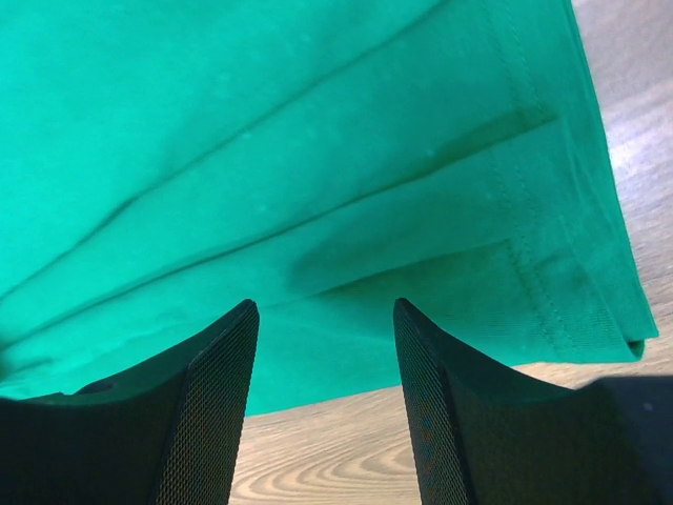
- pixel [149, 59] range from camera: 15.7cm
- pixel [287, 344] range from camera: 20.2cm
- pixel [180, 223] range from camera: 18.7cm
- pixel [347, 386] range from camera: 20.4cm
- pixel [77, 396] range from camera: 7.1cm
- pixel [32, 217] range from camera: 20.7cm
